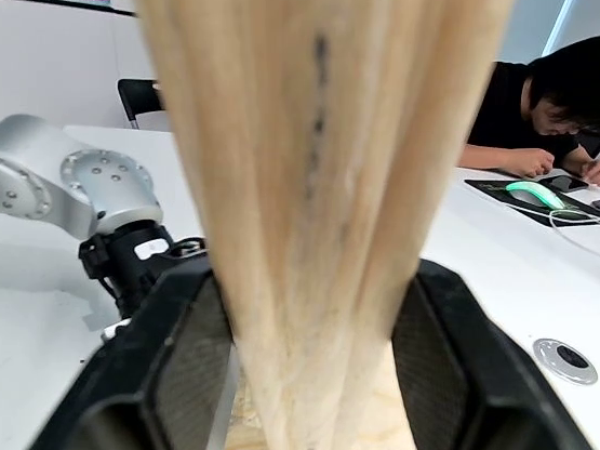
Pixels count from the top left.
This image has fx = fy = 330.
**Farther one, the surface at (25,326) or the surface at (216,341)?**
the surface at (25,326)

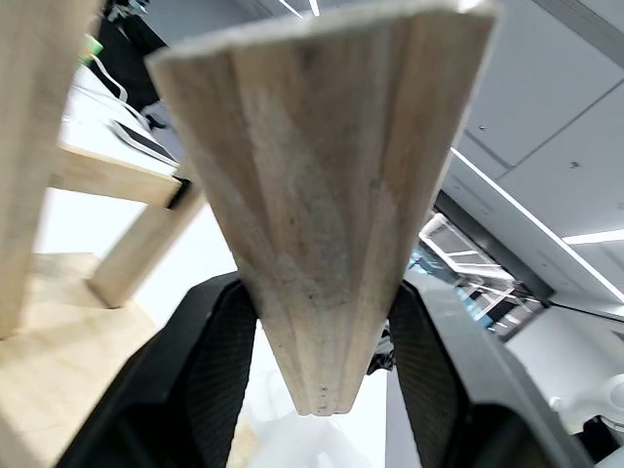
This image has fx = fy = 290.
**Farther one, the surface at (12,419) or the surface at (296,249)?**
the surface at (12,419)

